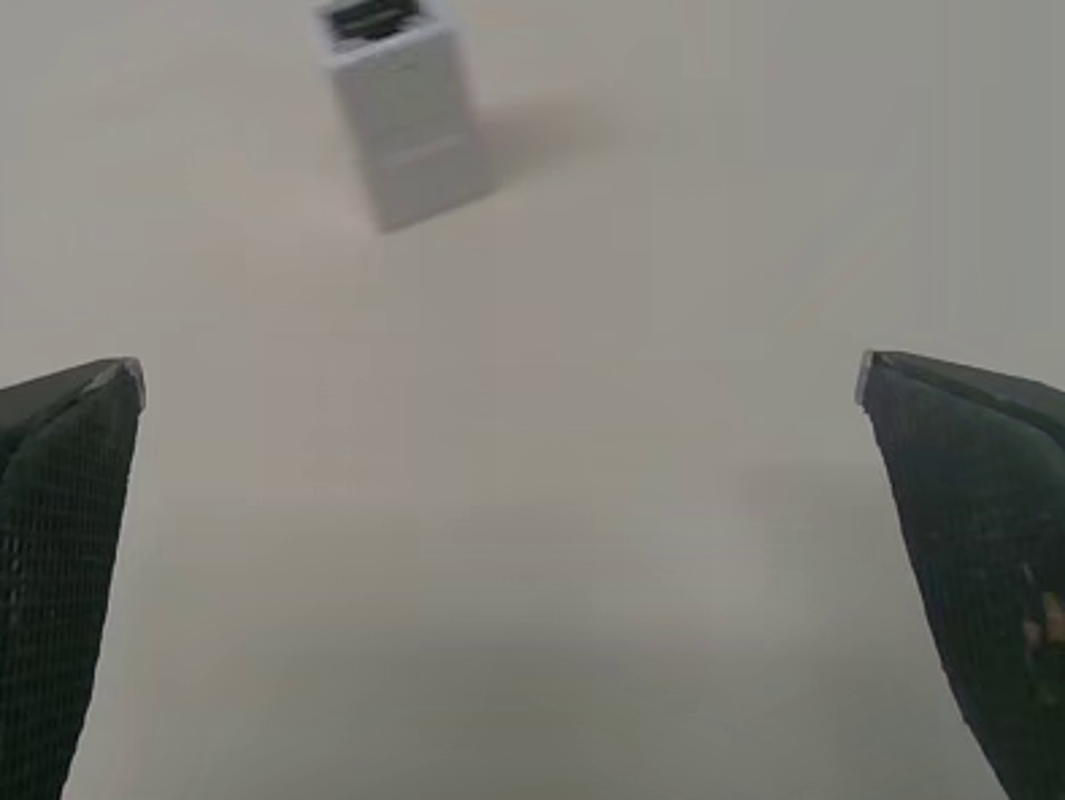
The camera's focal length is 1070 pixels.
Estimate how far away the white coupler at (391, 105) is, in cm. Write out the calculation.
Physical size ~ 1.8 cm
Edge pixels: (346, 121), (466, 81)
Apparent size = sqrt((466 - 346)**2 + (121 - 81)**2) = 126 px
Distance from the camera = focal length * physical size / apparent size = 1070 * 1.8 / 126 = 15.3 cm
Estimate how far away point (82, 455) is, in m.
0.086
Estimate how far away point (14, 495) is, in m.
0.071
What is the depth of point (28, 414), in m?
0.080
